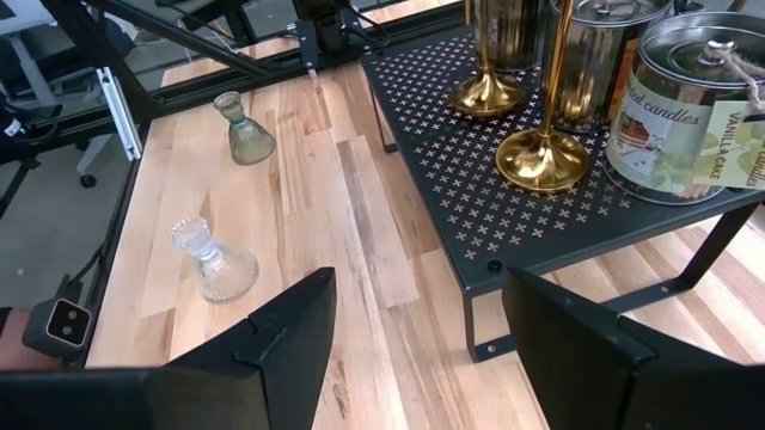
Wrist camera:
Prompt: If the gripper's fingertips can go 4 in, is the brass stick located at (x=548, y=109) too far away to reach in a straight line?
a: Yes b: No
Response: a

Prompt: Horizontally in the image, which side of the brass candlestick located at (x=543, y=161) is the gripper on?
a: right b: left
Response: b

Prompt: Can you tell me whether moving the gripper 3 in forward would bring its fingertips beyond the brass candlestick located at (x=543, y=161)?
a: No b: Yes
Response: a

